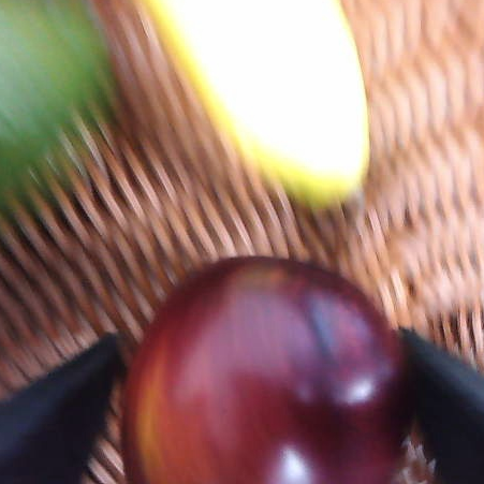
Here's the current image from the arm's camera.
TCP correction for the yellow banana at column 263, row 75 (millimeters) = left 1 and up 65
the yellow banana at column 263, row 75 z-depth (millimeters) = 103
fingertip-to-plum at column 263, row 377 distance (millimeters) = 35
